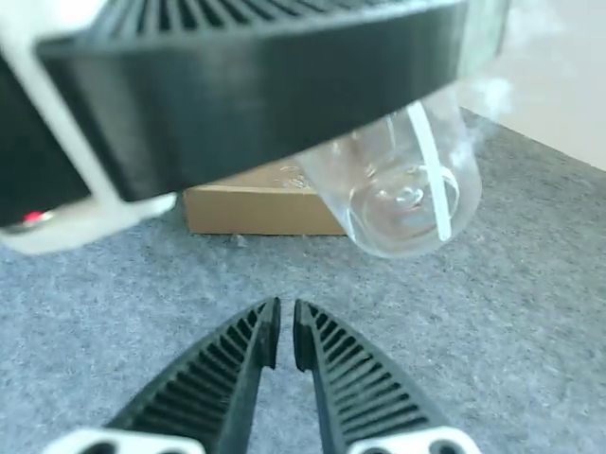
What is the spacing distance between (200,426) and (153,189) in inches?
1.87

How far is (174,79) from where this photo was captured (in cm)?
5.1

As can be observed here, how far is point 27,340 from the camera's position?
232mm

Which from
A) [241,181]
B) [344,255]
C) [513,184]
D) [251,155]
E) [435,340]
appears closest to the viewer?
[251,155]

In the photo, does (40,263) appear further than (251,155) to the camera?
Yes

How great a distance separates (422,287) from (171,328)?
0.162m

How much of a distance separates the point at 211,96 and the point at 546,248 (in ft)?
1.120

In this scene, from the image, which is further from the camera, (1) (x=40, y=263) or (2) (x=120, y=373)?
(1) (x=40, y=263)

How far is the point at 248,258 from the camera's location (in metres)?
0.288

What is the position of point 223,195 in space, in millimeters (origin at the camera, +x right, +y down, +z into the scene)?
(-57, -20, 267)

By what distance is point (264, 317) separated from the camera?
0.120m

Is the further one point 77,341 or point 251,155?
point 77,341

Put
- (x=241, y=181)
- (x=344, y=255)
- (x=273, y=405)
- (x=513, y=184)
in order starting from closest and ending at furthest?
(x=273, y=405), (x=344, y=255), (x=241, y=181), (x=513, y=184)

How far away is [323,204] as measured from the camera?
27.8 centimetres

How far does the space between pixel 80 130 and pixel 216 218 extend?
0.229 metres

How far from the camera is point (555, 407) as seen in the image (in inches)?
9.30

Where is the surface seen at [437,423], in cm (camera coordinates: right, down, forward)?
(2.3, 3.7, 8.0)

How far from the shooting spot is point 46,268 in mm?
268

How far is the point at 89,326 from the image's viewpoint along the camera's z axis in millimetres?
242

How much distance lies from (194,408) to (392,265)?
229 mm

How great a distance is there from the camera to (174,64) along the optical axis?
0.050 metres

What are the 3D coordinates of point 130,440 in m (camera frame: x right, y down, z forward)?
(-0.031, 0.036, 0.072)

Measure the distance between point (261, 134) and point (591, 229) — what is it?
38.1 centimetres
